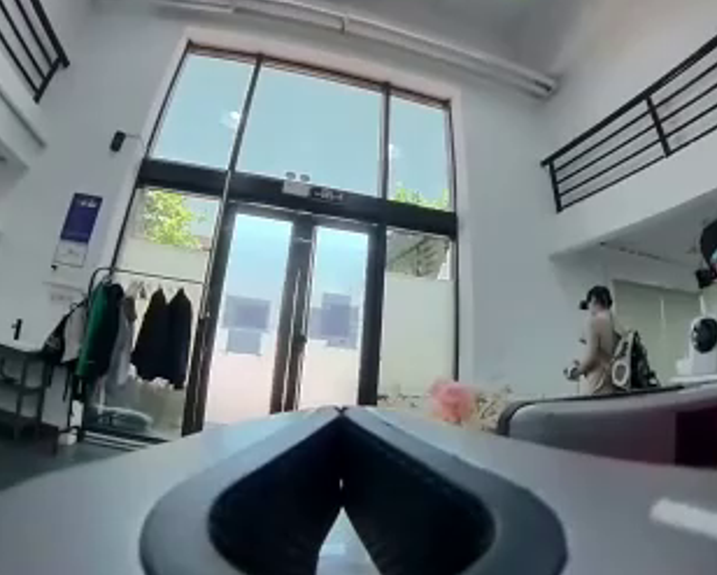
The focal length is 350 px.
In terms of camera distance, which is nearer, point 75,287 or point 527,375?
point 75,287

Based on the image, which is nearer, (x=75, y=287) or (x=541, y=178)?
(x=75, y=287)

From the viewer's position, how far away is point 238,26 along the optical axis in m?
3.560

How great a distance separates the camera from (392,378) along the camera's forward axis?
3730 millimetres

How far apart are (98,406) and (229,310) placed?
160.5cm

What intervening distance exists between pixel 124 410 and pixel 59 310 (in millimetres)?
1120

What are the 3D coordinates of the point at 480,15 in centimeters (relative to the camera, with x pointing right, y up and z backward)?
(185.4, 394.2, -410.0)

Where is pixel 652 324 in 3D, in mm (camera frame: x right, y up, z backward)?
(4823, -741, -4884)

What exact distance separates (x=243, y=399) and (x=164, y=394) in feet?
2.502

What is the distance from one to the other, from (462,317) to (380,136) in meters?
2.478

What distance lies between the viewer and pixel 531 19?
4031 millimetres

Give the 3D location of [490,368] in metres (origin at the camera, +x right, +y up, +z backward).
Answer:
(1.447, -0.919, -3.775)

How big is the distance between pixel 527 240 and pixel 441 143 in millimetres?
1762

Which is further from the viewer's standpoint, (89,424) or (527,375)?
(527,375)

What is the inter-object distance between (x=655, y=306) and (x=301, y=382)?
5752mm

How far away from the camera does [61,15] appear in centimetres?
244.0

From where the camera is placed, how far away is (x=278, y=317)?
349.3 cm

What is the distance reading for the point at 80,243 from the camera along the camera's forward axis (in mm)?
2671

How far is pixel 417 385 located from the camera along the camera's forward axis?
3804 mm

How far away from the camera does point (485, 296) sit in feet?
12.902

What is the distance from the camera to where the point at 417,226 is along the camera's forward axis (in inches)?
160.90
